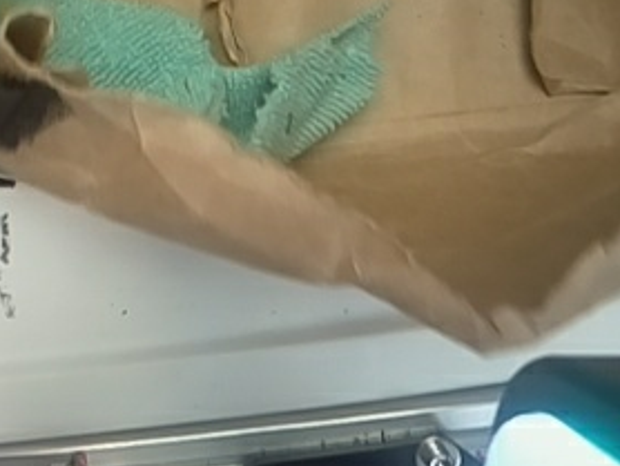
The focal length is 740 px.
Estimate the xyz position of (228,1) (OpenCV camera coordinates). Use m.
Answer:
(-0.026, -0.076, 0.237)

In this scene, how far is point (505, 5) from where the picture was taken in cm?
25.4

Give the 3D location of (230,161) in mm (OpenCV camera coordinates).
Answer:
(-13, -12, 124)

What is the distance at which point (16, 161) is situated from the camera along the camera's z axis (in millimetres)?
124

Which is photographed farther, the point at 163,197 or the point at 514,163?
the point at 514,163

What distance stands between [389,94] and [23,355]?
160 millimetres

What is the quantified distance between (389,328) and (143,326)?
88 millimetres

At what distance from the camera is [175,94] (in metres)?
0.21

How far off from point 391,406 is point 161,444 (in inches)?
3.35

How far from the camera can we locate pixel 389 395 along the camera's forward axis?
0.912 ft

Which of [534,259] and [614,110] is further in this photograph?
[614,110]

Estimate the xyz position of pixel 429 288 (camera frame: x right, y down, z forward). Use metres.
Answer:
(0.020, 0.009, 0.126)

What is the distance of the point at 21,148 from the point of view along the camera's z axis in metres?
0.12

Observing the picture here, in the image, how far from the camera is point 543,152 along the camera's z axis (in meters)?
0.25

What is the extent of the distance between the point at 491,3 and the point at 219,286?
0.443 ft

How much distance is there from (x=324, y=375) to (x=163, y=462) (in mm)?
68

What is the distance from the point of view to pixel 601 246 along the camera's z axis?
0.14m

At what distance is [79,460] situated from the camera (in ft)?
0.89

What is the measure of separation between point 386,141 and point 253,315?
7.8cm

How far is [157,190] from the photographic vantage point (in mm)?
125
